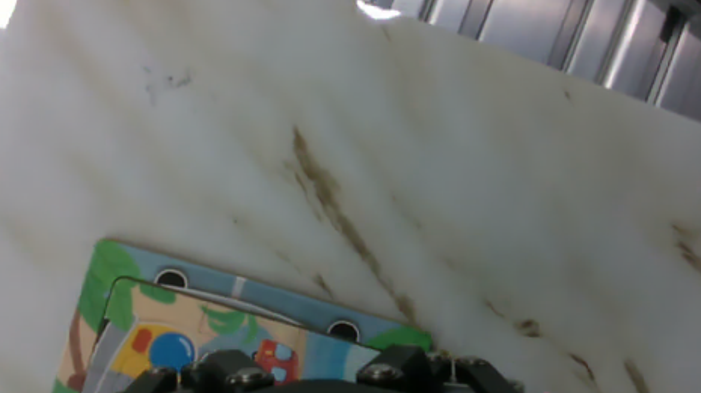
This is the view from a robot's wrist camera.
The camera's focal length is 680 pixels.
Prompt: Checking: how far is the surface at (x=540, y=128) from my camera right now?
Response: That's 29.2 centimeters.

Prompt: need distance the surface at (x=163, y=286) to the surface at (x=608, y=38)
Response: Just about 21.6 centimeters.

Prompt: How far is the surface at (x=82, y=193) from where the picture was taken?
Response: It's 28.5 centimeters away.

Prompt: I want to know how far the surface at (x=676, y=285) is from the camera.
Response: It's roughly 29.8 centimeters from the lens.

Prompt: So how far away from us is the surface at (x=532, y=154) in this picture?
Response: It's about 29.3 centimeters away.

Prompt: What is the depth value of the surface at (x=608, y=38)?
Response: It's about 29.3 centimeters away.

